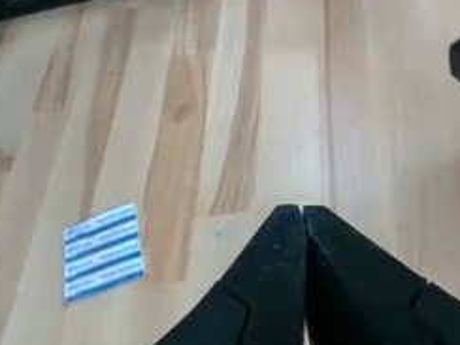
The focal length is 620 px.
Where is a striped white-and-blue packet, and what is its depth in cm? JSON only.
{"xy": [104, 259], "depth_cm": 43.8}
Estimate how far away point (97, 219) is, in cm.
46.3
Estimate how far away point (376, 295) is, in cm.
7.2
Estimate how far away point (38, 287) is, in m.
0.441
